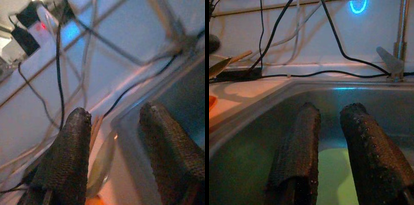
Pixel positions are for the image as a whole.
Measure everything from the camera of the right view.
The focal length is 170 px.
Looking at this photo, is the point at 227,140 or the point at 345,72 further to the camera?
the point at 345,72

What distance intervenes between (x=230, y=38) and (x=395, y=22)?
19.05 inches

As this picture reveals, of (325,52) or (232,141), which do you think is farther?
(325,52)

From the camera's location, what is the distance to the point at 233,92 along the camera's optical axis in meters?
0.410

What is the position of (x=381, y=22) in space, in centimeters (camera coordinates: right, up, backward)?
(16.8, 19.3, -39.9)

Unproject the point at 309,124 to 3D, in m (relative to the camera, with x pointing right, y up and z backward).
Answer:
(-0.001, -0.010, -0.076)

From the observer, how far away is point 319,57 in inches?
19.18

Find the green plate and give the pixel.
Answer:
(328, 171)

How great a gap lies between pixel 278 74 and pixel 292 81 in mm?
89

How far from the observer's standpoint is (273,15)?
18.71 inches

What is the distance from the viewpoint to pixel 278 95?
0.370 m

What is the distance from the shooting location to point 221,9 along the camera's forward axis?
513 mm

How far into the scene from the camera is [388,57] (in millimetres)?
355

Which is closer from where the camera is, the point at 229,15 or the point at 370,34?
the point at 370,34

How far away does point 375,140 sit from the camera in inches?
2.48

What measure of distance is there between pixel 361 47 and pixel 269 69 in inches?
11.14

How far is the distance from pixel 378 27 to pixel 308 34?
18.4cm

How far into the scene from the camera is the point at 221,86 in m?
0.483
